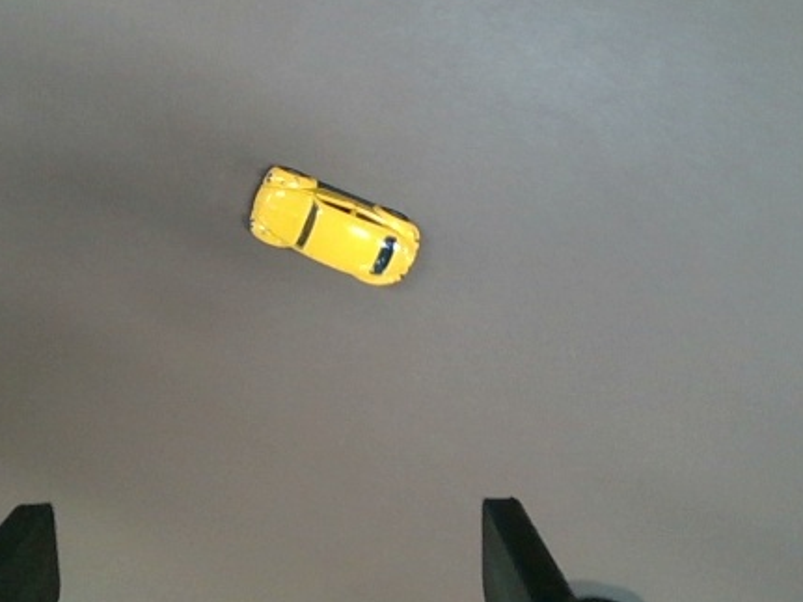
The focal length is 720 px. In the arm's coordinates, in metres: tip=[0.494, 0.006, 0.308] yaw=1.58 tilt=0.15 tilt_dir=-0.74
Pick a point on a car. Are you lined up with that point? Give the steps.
Car: pixel (334, 226)
Spot straight below the gripper: (343, 247)
Offset right in the image: about -0.005 m
Offset up in the image: about 0.013 m
Image right, in the arm's axes = (cos(yaw), sin(yaw)) = (cos(1.58), sin(1.58)) = (-0.009, 1.000)
Image up, in the arm's axes = (-sin(yaw), cos(yaw)) = (-1.000, -0.009)
Move = offset right * image right + offset up * image up = -0.005 * (-0.009, 1.000) + 0.013 * (-1.000, -0.009) = (-0.013, -0.005) m
New position = tip + move = (0.494, 0.006) + (-0.013, -0.005) = (0.481, 0.001) m
Distance to move = sqrt((-0.013)^2 + (-0.005)^2) = 0.014 m
Lined up (within 0.02 m)? 0.014 < 0.02, so yes
